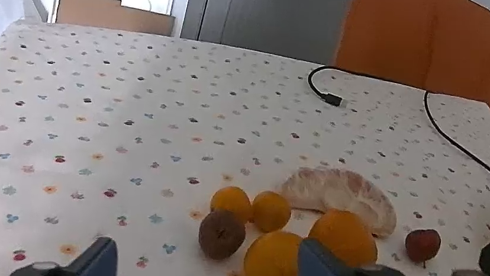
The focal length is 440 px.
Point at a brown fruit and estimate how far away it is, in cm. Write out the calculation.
Location: (222, 233)
Edge pixels: (203, 252), (237, 218)
Size in the image = sqrt((237 - 203)^2 + (252 - 218)^2) = 48 px
Actual size: about 2.6 cm
Distance = focal length * actual size / size in the image = 440 * 2.6 / 48 = 23.8 cm
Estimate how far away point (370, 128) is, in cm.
44.2
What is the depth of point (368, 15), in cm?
72.3
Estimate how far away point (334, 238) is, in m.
0.233
